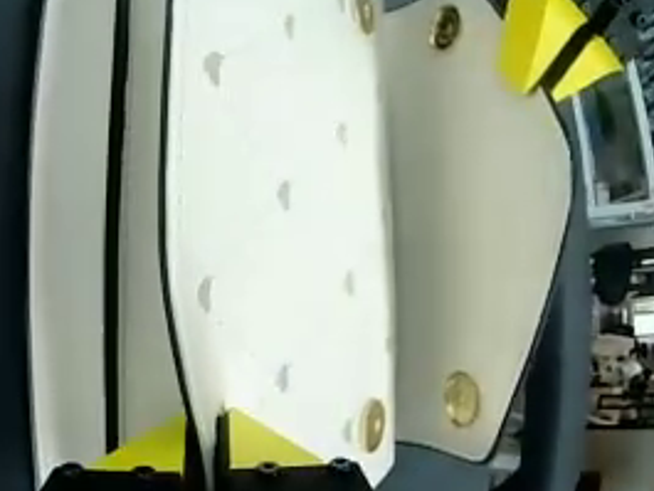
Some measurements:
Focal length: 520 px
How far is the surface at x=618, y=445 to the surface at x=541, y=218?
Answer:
Just about 519.4 centimeters.
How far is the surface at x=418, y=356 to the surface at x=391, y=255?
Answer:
Just about 4.1 centimeters.
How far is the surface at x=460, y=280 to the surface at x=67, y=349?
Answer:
Just about 13.6 centimeters.
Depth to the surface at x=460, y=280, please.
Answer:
About 19.0 centimeters from the camera.
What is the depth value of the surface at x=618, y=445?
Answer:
The camera is 414.4 centimeters from the surface at x=618, y=445.
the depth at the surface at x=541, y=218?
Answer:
The depth is 17.1 centimeters.
